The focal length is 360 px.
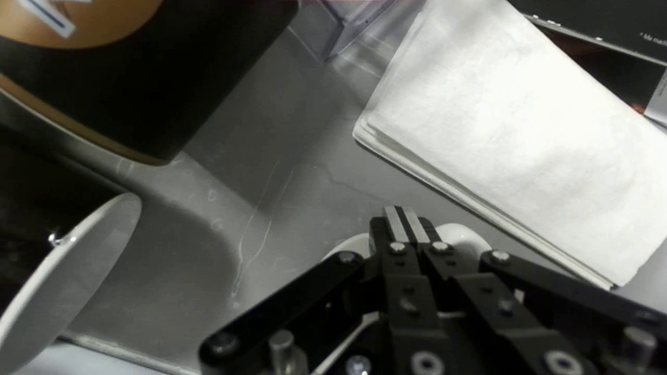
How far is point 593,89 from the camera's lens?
0.657 feet

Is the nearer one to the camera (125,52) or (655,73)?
(125,52)

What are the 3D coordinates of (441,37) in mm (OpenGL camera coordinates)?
(57, 75, -179)

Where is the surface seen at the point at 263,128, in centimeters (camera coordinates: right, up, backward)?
(-3.6, 3.3, -19.9)

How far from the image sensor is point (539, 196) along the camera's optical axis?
0.674ft

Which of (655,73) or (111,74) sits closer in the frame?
(111,74)

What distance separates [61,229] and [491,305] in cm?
14.2

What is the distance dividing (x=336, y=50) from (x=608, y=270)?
211 mm

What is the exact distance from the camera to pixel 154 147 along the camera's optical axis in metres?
0.134

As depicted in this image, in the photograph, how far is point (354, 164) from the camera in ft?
0.682

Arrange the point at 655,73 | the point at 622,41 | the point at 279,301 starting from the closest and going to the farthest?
the point at 279,301 < the point at 622,41 < the point at 655,73

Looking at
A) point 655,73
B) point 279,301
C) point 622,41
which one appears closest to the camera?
point 279,301

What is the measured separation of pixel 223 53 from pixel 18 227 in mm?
93

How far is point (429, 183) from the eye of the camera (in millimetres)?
209

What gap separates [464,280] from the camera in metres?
0.100

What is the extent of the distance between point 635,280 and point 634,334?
0.623 ft

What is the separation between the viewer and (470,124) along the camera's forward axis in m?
0.190

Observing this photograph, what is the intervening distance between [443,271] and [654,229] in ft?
0.620

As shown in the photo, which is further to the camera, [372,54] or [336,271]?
[372,54]

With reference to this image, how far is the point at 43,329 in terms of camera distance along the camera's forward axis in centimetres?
15.2

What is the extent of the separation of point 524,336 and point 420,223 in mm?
74

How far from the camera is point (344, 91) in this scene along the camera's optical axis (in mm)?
200

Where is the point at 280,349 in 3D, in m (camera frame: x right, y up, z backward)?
(-0.011, -0.037, -0.081)
